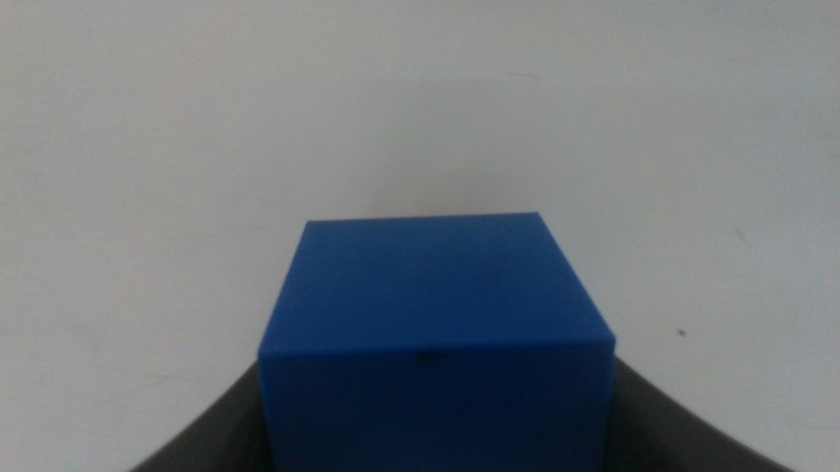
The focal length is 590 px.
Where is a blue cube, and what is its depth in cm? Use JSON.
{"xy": [437, 327], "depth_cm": 13.9}
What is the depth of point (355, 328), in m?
0.137
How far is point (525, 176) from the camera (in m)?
0.286
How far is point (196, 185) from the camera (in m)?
0.273
